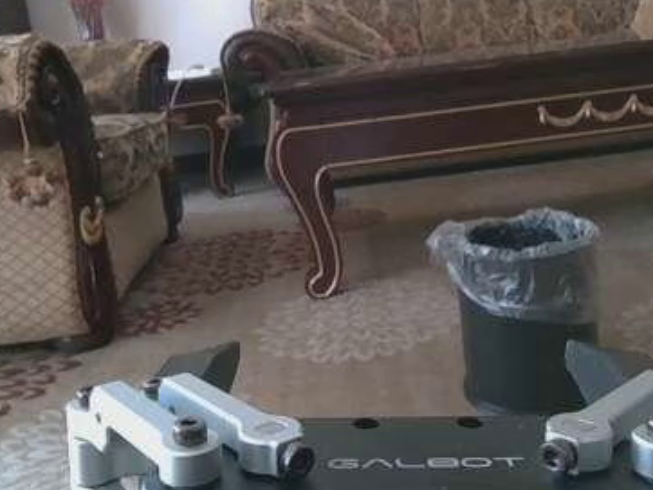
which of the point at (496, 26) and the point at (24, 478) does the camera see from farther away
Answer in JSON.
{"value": "point at (496, 26)"}
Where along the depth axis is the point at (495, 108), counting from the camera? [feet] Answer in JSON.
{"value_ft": 5.2}
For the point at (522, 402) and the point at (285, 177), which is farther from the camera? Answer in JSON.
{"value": "point at (285, 177)"}
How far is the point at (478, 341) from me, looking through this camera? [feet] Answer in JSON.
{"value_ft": 3.6}
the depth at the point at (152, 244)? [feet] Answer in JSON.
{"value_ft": 6.8}
